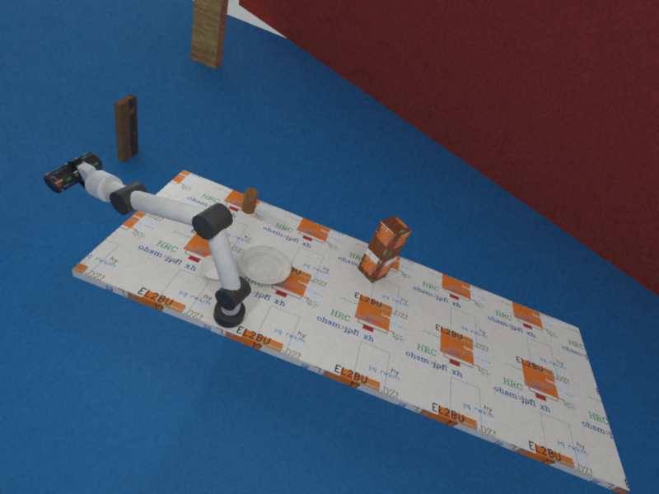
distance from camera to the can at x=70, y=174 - 3 feet
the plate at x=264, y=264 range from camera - 4 feet
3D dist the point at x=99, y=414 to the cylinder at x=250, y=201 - 3 feet
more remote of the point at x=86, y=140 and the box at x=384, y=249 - the point at x=86, y=140
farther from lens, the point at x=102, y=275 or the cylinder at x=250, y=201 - the cylinder at x=250, y=201
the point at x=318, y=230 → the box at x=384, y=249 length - 1 foot
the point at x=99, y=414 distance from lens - 5 feet
